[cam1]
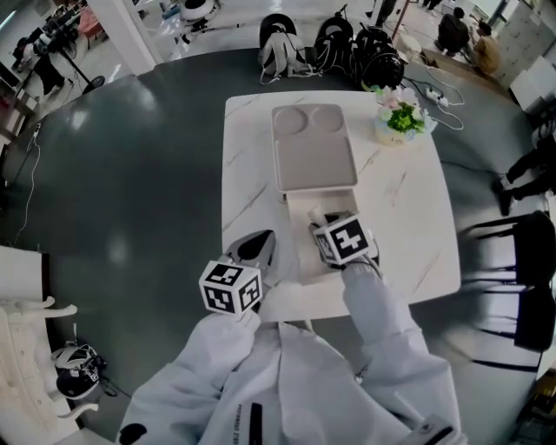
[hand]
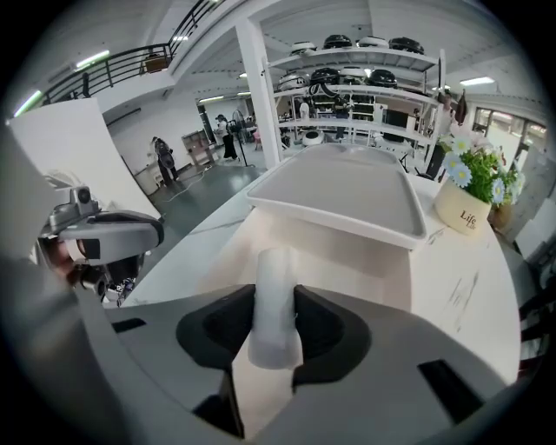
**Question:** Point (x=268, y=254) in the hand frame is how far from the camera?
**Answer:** 101 millimeters

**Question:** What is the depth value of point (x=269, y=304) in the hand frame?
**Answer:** 84 millimeters

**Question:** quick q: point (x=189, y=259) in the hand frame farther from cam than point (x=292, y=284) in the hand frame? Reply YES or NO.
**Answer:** YES

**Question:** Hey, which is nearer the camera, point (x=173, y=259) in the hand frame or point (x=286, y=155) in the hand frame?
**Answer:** point (x=173, y=259) in the hand frame

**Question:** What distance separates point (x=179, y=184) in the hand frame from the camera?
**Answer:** 3063 millimeters

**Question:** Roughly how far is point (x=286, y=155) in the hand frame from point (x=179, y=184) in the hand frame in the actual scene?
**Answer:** 3016 millimeters

